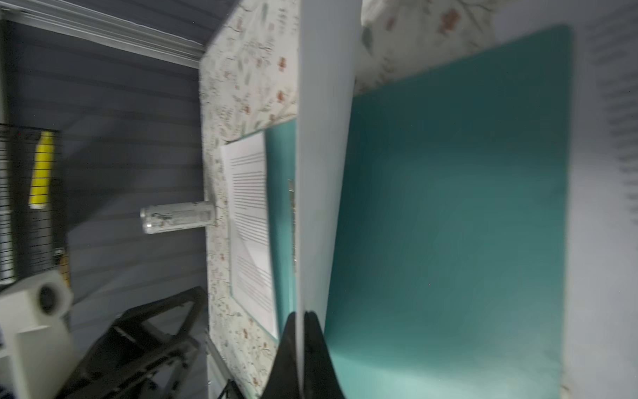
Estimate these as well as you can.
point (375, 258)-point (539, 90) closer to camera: point (539, 90)
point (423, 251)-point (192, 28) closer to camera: point (423, 251)
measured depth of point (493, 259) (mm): 155
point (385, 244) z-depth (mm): 212
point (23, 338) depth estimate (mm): 144
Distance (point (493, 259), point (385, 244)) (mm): 76
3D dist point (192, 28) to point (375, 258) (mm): 648
